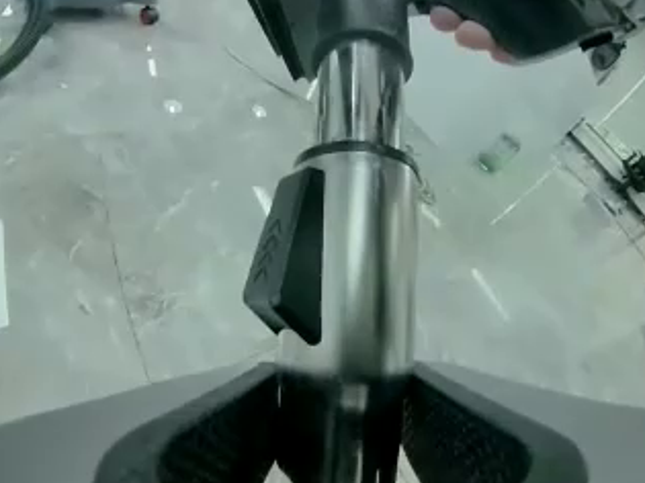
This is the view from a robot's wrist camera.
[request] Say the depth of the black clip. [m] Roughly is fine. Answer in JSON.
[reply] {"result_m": 0.09}
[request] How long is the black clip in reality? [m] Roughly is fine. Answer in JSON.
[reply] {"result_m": 0.05}
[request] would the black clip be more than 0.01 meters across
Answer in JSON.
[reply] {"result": true}
